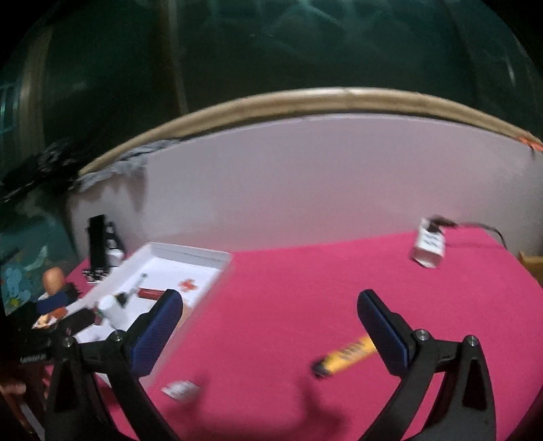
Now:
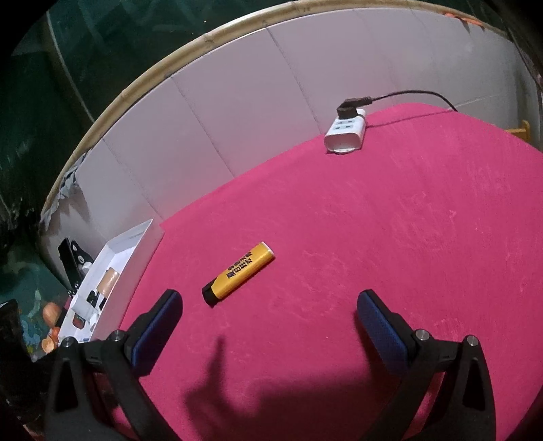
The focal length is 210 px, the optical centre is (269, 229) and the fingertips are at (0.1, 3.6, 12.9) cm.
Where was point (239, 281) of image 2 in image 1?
[348, 364]
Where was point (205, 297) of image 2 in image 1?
[313, 369]
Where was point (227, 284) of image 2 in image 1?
[339, 364]
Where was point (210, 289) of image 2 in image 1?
[321, 364]
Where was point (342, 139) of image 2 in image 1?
[429, 255]
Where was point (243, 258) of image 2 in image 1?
[353, 344]
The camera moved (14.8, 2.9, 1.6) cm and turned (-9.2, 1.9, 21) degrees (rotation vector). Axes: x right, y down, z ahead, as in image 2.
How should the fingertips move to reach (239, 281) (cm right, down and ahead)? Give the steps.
Match in image 1: (348, 364)
Lens distortion: too large to triangulate
Depth by eye ≈ 18.4 cm
Right of the camera ≈ -2.7 cm
Down from the camera ≈ 4.8 cm
Offset = (right, down, depth) − fingertips = (-2.7, 4.8, 18.4) − (0.1, 3.6, 12.9) = (-2.8, 1.2, 5.5) cm
Between the fingers? no
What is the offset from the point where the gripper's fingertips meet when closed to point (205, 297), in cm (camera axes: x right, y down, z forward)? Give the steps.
Match in image 1: (313, 369)
Lens distortion: too large to triangulate
Depth by eye ≈ 18.5 cm
Right of the camera ≈ -6.1 cm
Down from the camera ≈ 6.5 cm
Offset = (right, down, depth) − fingertips = (-6.1, 6.5, 18.5) − (0.1, 3.6, 12.9) = (-6.2, 2.9, 5.6) cm
Between the fingers? no
